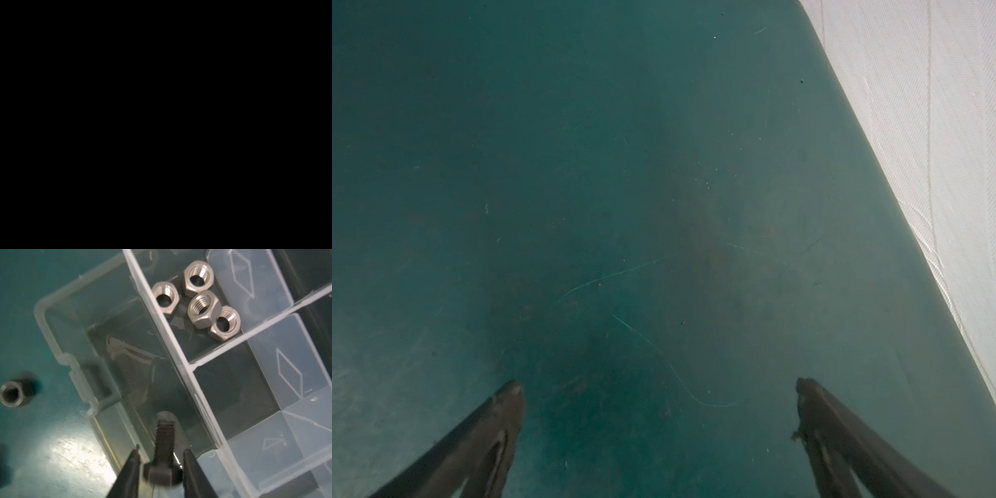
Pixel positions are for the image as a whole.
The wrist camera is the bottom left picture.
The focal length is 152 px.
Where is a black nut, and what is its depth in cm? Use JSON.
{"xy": [13, 393], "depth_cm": 13.5}
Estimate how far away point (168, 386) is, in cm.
13.8
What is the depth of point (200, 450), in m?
0.14
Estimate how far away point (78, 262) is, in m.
0.14
